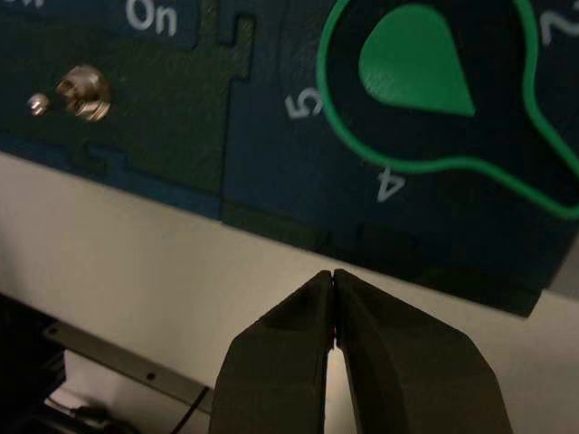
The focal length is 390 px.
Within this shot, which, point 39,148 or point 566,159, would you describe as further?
point 39,148

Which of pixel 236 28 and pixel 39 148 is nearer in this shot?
pixel 236 28

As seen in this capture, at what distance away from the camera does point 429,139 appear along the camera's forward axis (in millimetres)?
96

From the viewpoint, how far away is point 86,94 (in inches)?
4.79

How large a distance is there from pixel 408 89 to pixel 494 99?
0.02m

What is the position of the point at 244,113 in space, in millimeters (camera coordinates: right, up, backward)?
(-13, 30, -112)

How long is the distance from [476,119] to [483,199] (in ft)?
0.07

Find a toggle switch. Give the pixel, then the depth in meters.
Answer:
(80,91), 0.121 meters

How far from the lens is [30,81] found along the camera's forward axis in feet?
0.44

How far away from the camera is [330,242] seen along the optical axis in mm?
119

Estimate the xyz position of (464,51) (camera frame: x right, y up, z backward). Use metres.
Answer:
(0.040, 0.038, -0.086)

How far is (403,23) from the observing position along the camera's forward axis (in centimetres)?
8.7

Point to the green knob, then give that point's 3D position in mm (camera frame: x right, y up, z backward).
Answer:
(436, 85), at (35, 32, -90)

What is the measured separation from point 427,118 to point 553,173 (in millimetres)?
33

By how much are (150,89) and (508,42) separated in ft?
0.32

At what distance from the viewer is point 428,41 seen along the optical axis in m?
0.09

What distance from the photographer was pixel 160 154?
0.418 feet

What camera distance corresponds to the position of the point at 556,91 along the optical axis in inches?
3.30
